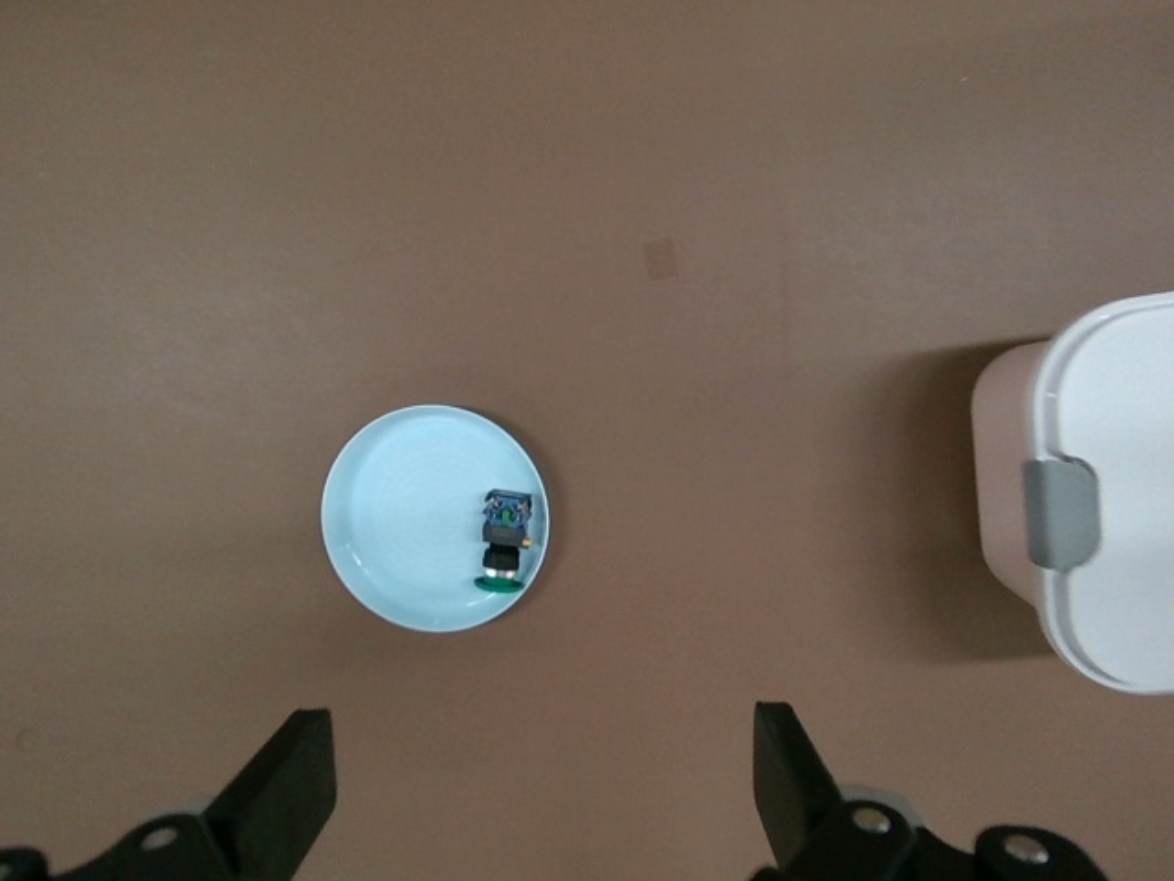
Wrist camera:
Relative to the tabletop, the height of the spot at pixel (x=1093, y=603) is 0.157 metres.
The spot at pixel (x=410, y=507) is 0.000 metres above the tabletop.
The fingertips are 0.415 metres off the tabletop.
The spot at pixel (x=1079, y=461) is 0.155 metres above the tabletop.
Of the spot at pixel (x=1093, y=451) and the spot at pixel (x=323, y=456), the spot at pixel (x=1093, y=451) is higher.
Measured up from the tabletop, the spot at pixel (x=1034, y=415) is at 0.148 metres.
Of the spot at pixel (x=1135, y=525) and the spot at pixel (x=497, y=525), the spot at pixel (x=497, y=525) is lower.
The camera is 0.572 metres above the tabletop.
